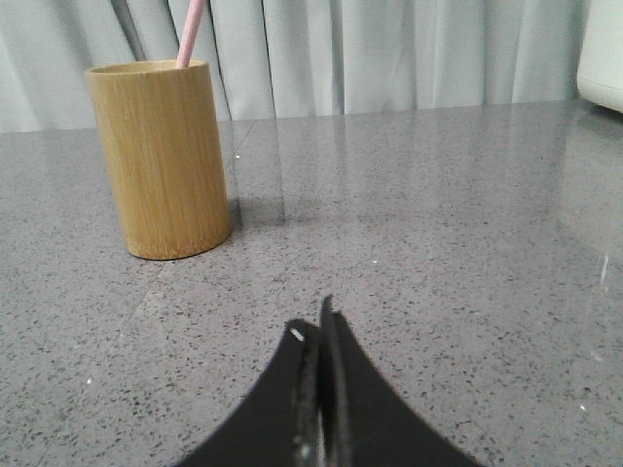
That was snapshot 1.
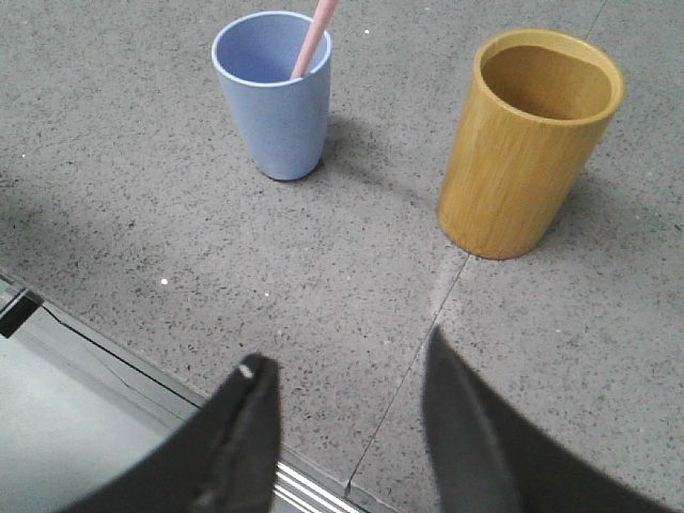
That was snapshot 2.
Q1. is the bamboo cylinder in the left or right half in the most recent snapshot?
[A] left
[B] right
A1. [B] right

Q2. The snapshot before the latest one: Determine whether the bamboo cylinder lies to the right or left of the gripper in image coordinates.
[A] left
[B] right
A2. [A] left

